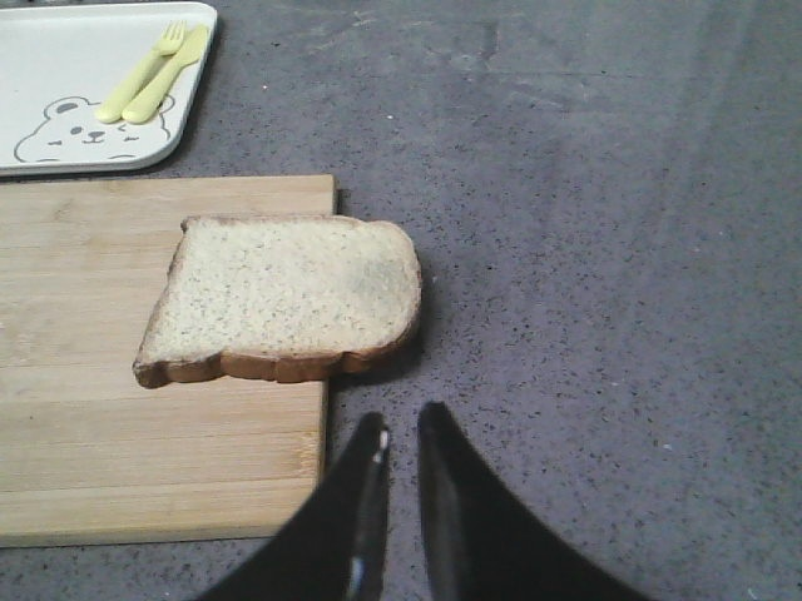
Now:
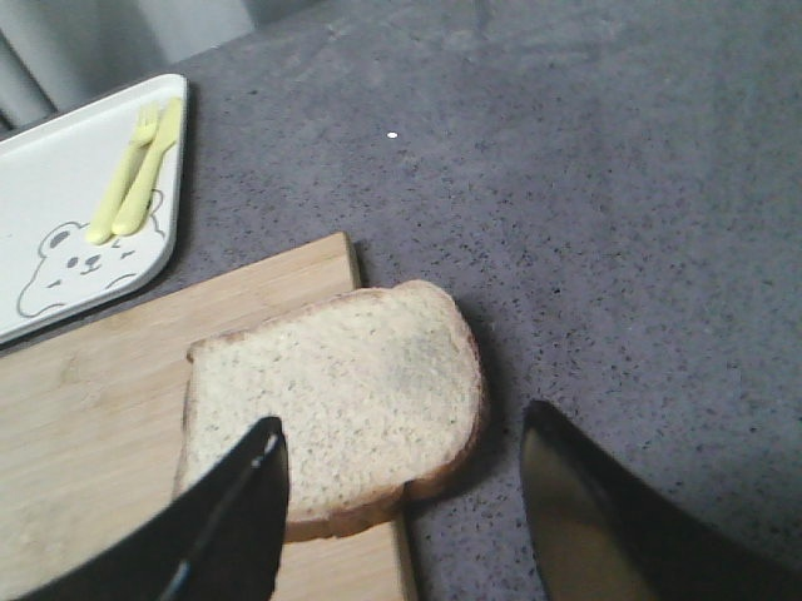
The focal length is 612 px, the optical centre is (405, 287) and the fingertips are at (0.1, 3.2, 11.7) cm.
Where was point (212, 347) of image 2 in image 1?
[205, 224]
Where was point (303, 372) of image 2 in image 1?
[280, 261]
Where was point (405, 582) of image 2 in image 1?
[321, 424]
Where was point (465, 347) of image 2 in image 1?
[413, 277]
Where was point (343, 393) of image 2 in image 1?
[310, 283]
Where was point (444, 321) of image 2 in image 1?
[401, 255]
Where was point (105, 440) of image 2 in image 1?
[89, 271]
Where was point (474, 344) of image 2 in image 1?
[420, 277]
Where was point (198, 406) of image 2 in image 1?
[185, 262]
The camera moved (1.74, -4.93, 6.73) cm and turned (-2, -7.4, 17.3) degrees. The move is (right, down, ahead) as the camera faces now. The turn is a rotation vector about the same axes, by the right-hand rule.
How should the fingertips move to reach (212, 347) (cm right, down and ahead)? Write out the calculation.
Same point in image 1: (205, 224)
Lens distortion: small
Without the rotation = (205, 224) rotated by (2, 7.4, -17.3) degrees = (276, 254)
Parallax in y = 254 - 347 = -93 px
Pixels from centre = 254 - 287 = -33 px
Depth = (focal length · move down - pixels from centre · move ahead) / parallax = (612 · (-4.93) - (-33) · 6.73) / (-93) = (-3017.16 - (-222.09)) / (-93) = -2795.07 / (-93) = 30.1 cm
Right of the camera = (x - centre x) · depth / focal length = (212 - 405) · 30.1 / 612 = -9.5 cm
Down from the camera = (y - centre y) · depth / focal length = (347 - 287) · 30.1 / 612 = 3.0 cm
From the fingertips = (right, down, depth) - fingertips = (-9.5, 3.0, 30.1) - (0.1, 3.2, 11.7) = (-9.6, -0.2, 18.4) cm
Between the fingers? no
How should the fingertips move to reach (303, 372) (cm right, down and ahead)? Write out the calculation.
Same point in image 1: (280, 261)
Lens distortion: small
Without the rotation = (280, 261) rotated by (2, 7.4, -17.3) degrees = (354, 267)
Parallax in y = 267 - 372 = -105 px
Pixels from centre = 267 - 287 = -20 px
Depth = (focal length · move down - pixels from centre · move ahead) / parallax = (612 · (-4.93) - (-20) · 6.73) / (-105) = (-3017.16 - (-134.6)) / (-105) = -2882.56 / (-105) = 27.5 cm
Right of the camera = (x - centre x) · depth / focal length = (303 - 405) · 27.5 / 612 = -4.6 cm
Down from the camera = (y - centre y) · depth / focal length = (372 - 287) · 27.5 / 612 = 3.8 cm
From the fingertips = (right, down, depth) - fingertips = (-4.6, 3.8, 27.5) - (0.1, 3.2, 11.7) = (-4.7, 0.6, 15.8) cm
Between the fingers? no
